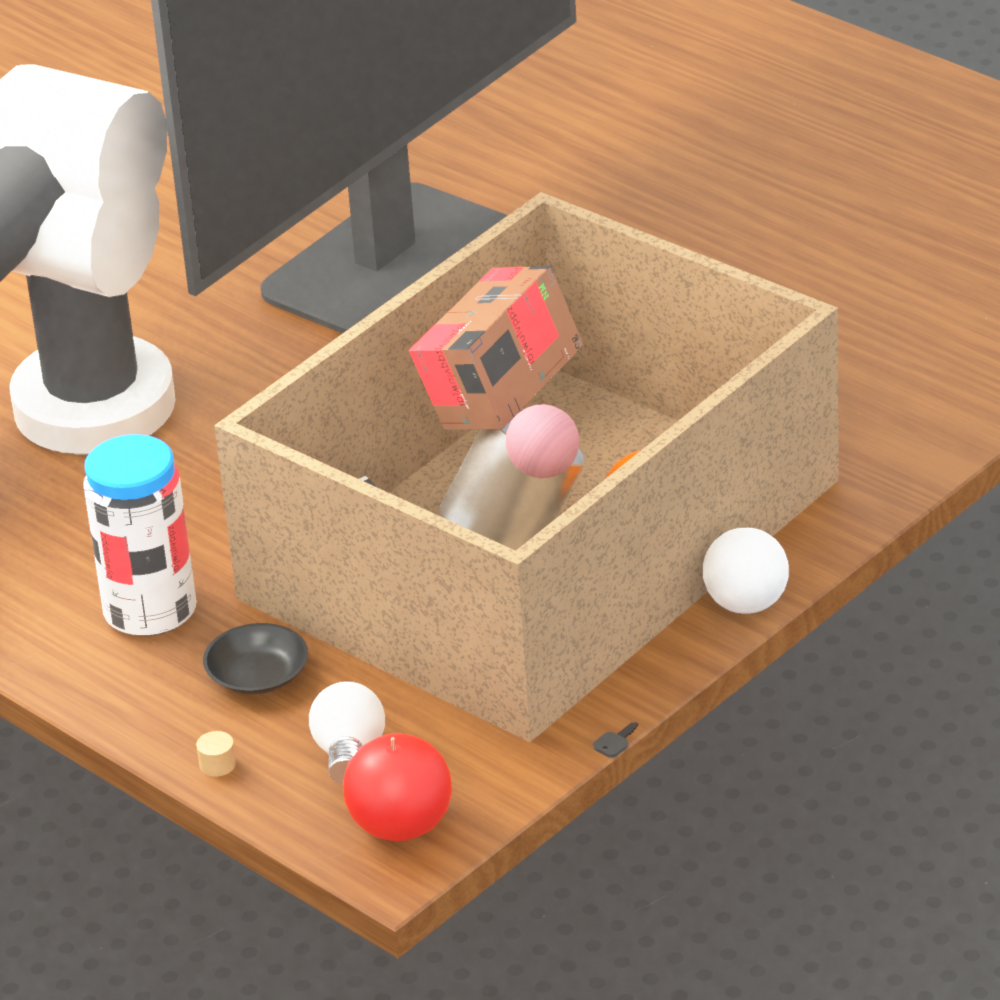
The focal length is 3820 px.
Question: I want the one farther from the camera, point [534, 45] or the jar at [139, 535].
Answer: Point [534, 45]

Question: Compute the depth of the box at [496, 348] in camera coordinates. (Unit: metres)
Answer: Roughly 2.96 metres

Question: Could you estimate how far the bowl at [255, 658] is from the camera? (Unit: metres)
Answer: Roughly 2.96 metres

